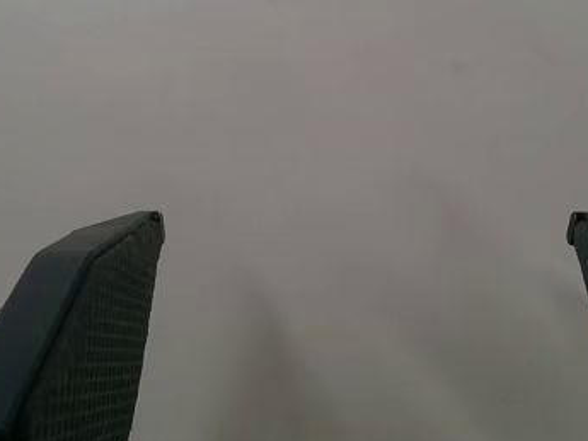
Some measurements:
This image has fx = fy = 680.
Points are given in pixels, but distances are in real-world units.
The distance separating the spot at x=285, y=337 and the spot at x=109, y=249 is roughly 0.061 meters.
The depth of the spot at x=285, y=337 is 0.136 meters.
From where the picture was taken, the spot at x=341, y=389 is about 0.127 meters away.
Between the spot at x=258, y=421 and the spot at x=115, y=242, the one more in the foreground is the spot at x=115, y=242.
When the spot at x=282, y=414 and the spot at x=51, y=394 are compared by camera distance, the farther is the spot at x=282, y=414.
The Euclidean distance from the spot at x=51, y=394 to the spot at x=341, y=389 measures 0.072 meters.
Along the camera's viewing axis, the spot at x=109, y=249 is 0.081 meters out.
